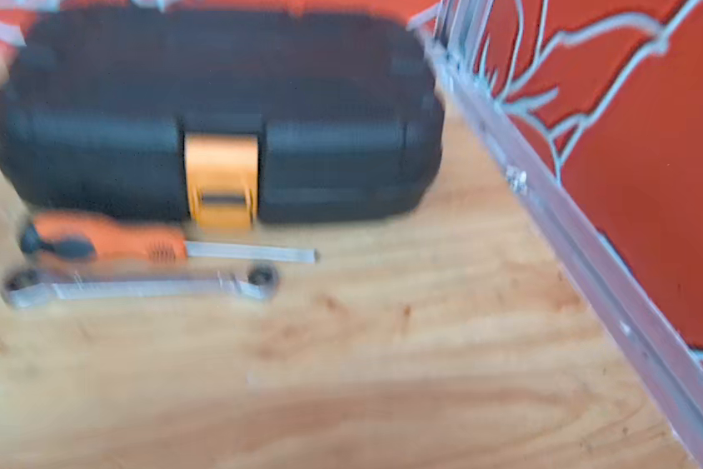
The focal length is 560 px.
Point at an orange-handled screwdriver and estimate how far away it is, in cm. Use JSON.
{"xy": [72, 236], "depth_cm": 28.3}
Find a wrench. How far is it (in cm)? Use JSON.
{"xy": [38, 284], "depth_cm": 28.1}
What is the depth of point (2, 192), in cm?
33.4
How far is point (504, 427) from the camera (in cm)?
25.4
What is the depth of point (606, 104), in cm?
39.9
